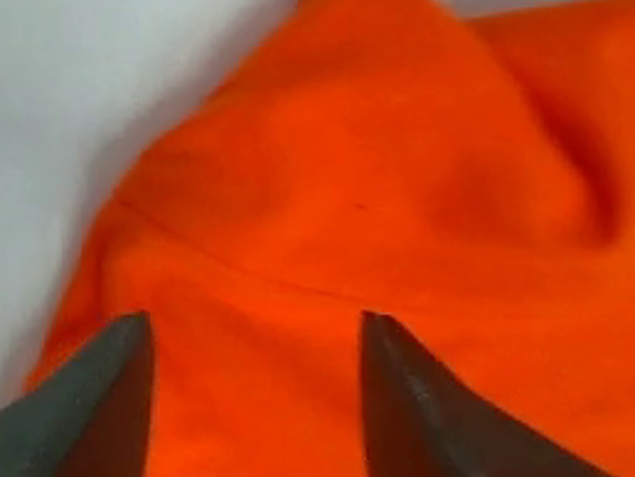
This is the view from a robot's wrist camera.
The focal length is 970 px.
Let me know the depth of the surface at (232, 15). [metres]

0.208 m.

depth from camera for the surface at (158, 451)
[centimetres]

22.3 cm.

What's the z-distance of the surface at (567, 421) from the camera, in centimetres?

26.0 cm.

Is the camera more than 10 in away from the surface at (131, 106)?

No.

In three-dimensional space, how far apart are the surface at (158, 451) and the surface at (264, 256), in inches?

2.1 in.

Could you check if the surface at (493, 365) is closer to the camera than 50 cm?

Yes.

